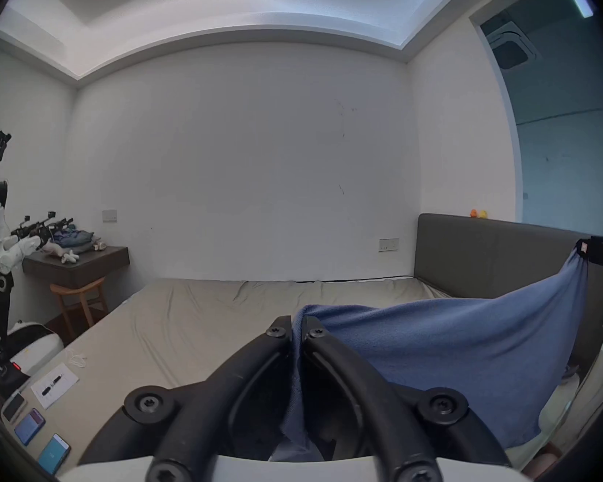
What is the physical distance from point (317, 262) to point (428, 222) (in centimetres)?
85.9

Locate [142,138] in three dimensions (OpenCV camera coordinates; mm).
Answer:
(-1176, -744, 1114)

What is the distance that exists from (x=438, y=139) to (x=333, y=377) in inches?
65.45

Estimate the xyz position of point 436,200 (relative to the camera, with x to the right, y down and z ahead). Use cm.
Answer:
(98.4, -28.0, 128.9)

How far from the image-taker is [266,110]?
121.0 cm

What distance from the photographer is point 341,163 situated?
1.34 metres

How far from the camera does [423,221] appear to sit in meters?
1.38

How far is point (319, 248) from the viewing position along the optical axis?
56.29 inches

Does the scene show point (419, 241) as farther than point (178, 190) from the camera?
Yes

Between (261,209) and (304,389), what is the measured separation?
4.271ft

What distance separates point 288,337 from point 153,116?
5.798 ft

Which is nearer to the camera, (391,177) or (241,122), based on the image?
(241,122)

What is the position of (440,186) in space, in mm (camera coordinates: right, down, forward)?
(992, -372, 1237)

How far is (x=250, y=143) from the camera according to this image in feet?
4.07

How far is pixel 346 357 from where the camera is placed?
0.07 meters

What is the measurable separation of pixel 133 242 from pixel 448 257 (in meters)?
2.23

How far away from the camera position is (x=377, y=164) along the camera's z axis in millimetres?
1374

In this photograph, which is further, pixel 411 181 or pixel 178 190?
pixel 411 181

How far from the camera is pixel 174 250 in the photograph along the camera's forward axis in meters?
1.30

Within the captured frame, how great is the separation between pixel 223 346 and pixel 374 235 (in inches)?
47.64

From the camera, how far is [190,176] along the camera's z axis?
122.7 cm
